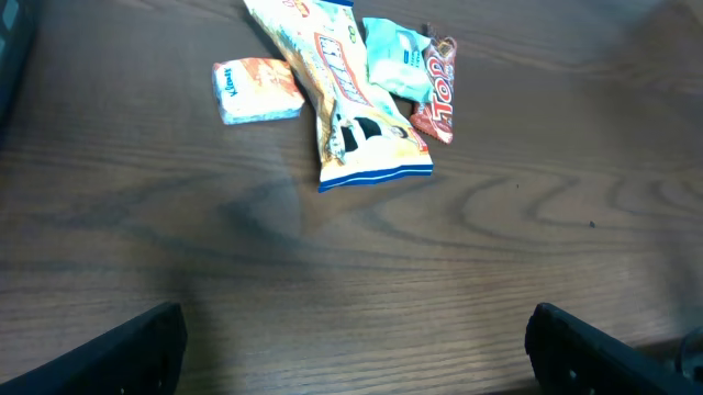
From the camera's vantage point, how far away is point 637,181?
18.74 inches

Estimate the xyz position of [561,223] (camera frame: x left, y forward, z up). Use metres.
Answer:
(-0.233, 0.397, -0.028)

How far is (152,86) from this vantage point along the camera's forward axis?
0.987 ft

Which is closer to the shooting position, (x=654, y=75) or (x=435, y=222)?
(x=435, y=222)

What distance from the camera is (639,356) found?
65 mm

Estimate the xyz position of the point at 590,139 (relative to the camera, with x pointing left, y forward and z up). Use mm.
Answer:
(-321, 480, 80)

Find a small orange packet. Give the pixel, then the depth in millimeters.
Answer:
(256,90), 294 millimeters

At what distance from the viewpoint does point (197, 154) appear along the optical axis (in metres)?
0.290

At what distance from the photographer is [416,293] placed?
30.6 centimetres

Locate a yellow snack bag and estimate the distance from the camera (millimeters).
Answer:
[346,99], 304 millimeters

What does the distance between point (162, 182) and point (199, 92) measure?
0.092 m

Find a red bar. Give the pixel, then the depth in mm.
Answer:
(441, 90), 385 mm

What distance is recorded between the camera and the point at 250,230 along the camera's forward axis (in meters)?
0.280

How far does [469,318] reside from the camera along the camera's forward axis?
0.313m

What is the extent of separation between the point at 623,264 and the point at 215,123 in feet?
1.503

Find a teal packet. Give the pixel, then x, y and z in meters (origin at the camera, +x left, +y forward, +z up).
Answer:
(392, 57), at (-0.038, 0.345, 0.137)

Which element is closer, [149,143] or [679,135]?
[149,143]

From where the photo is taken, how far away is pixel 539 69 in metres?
0.512

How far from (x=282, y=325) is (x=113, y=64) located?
25.8 cm

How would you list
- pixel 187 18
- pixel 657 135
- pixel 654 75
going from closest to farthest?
1. pixel 187 18
2. pixel 657 135
3. pixel 654 75

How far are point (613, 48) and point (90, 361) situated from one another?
0.802 m
